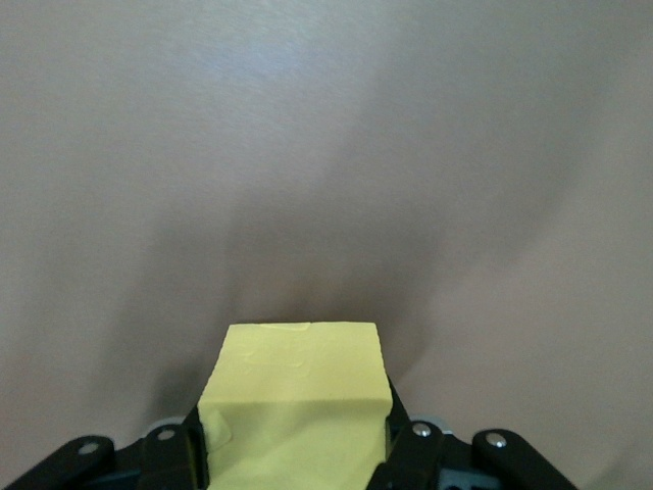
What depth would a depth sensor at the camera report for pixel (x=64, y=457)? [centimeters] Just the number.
10.1
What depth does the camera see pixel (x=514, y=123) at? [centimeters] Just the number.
17.8
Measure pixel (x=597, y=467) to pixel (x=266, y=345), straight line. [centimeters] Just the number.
21.8
